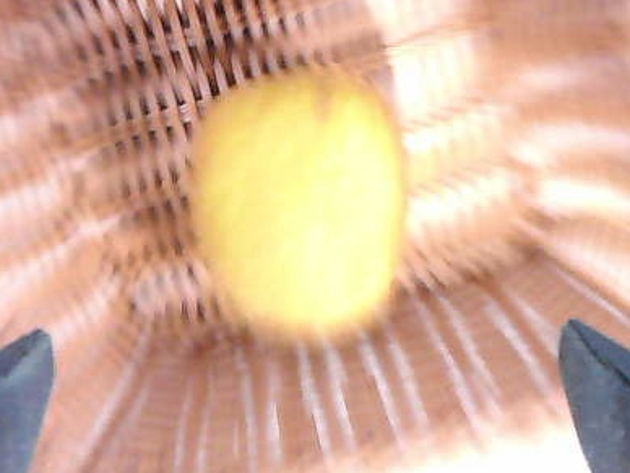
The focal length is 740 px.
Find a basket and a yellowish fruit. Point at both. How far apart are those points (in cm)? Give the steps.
Basket: at (541, 104), depth ≈ 20.0 cm
Yellowish fruit: at (297, 202), depth ≈ 17.8 cm
Difference across the image ≈ 7.0 cm
Depth difference = 20.0 − 17.8 = 2.2 cm
Straight-line distance = √(difference across the image² + depth difference²) = √(7.0² + 2.2²) = 7.3 cm
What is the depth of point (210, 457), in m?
0.202
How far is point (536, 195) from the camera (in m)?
0.218
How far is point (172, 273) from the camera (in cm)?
23.5
